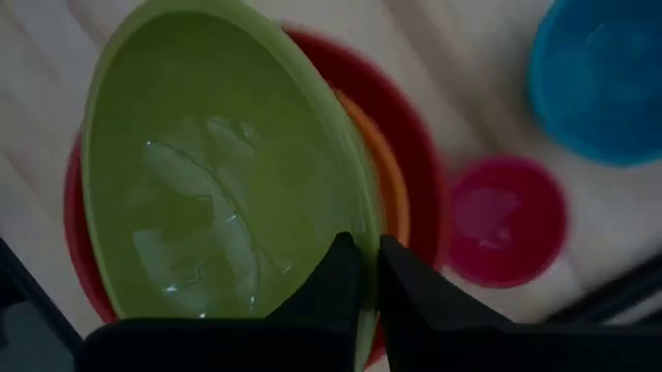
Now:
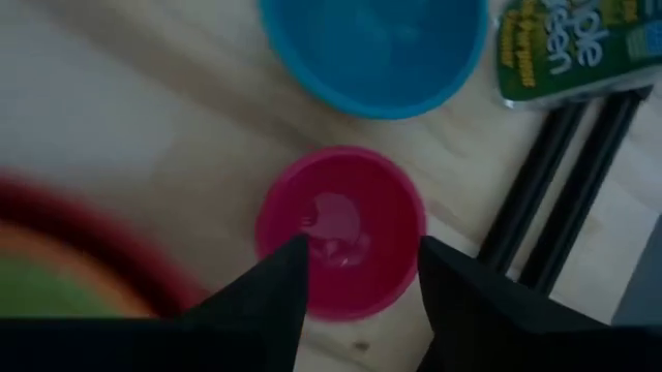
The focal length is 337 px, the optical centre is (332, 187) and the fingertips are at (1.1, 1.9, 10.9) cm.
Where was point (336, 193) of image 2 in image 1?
[509, 192]
